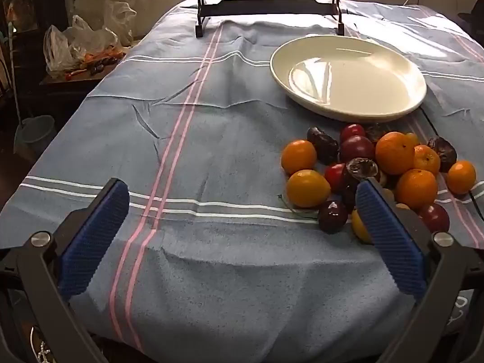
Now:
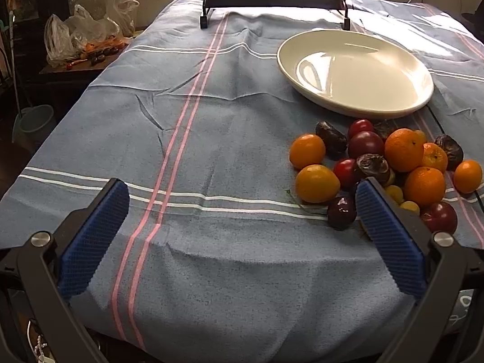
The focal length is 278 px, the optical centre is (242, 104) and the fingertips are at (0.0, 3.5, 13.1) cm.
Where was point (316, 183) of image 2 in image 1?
[306, 188]
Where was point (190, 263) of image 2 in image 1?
[184, 266]
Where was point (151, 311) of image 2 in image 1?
[146, 313]
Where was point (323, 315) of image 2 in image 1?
[313, 316]
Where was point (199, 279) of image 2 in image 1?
[193, 282]
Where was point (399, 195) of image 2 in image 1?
[391, 197]
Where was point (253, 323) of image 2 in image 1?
[244, 324]
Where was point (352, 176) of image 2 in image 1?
[342, 180]
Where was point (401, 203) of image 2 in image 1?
[395, 205]
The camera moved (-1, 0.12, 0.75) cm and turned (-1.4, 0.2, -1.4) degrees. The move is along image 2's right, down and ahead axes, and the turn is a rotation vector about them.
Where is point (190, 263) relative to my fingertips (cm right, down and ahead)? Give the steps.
Match in image 1: (184, 266)
Lens distortion: too large to triangulate
Depth by eye ≈ 18.7 cm
Right of the camera ≈ -4.0 cm
Down from the camera ≈ 12.3 cm
From the fingertips = (right, down, depth) − fingertips = (-4.0, 12.3, 18.7) − (0.0, 3.5, 13.1) = (-4.0, 8.8, 5.6) cm
If I closed now, would that point be between the fingertips? no
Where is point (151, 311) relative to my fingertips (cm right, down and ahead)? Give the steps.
Match in image 1: (146, 313)
Lens distortion: too large to triangulate
Depth by eye ≈ 15.2 cm
Right of the camera ≈ -6.6 cm
Down from the camera ≈ 15.2 cm
From the fingertips = (right, down, depth) − fingertips = (-6.6, 15.2, 15.2) − (0.0, 3.5, 13.1) = (-6.6, 11.7, 2.1) cm
If I closed now, would that point be between the fingertips? no
